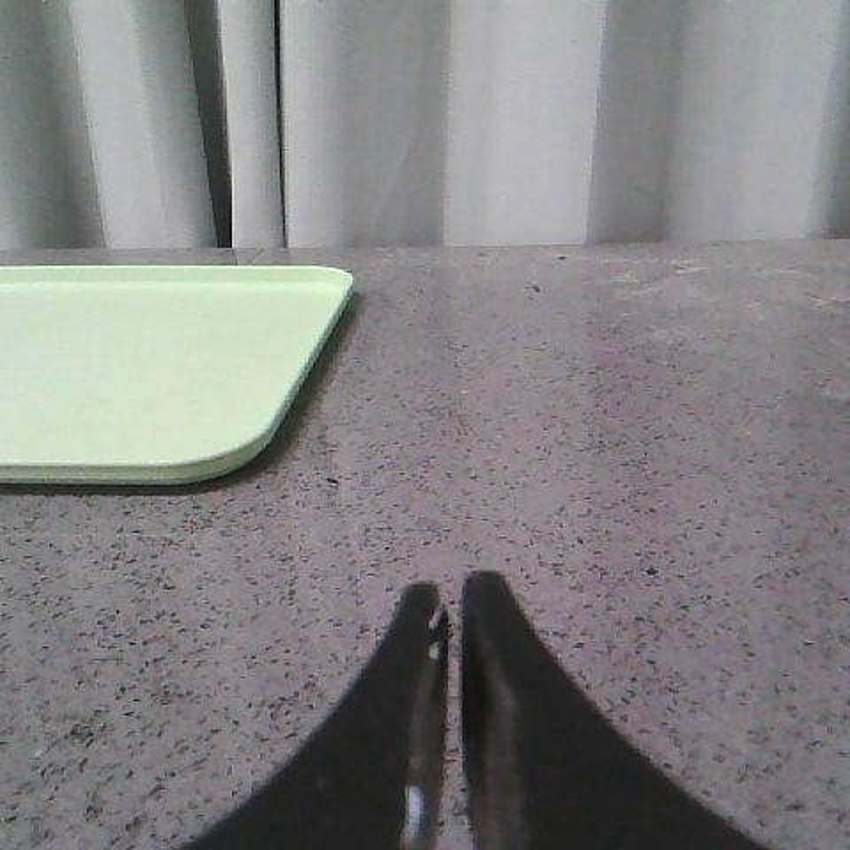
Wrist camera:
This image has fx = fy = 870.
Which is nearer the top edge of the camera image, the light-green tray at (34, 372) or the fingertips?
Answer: The light-green tray at (34, 372).
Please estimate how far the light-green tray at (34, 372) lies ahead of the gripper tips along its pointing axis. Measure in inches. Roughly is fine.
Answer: 12in.
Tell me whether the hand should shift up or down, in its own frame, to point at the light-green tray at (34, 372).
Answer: Down.
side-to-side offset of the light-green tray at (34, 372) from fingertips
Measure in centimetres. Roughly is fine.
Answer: 21cm to the left.
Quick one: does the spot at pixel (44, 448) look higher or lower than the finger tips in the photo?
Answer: Higher.
